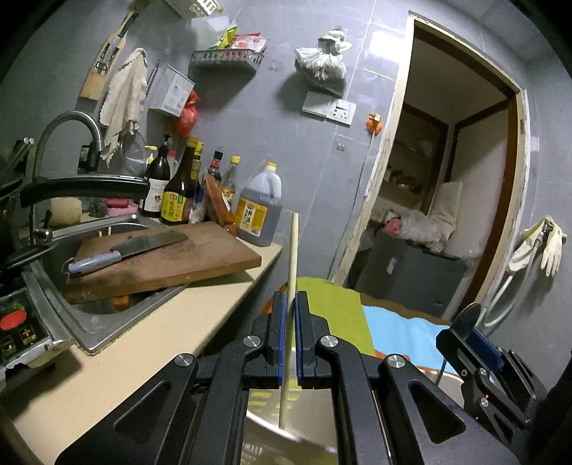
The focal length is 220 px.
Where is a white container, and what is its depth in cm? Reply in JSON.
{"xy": [259, 209], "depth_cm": 63.3}
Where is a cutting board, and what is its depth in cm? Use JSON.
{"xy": [211, 252], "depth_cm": 40.3}
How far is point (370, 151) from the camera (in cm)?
63.9
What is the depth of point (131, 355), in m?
0.170
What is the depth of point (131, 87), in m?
0.368
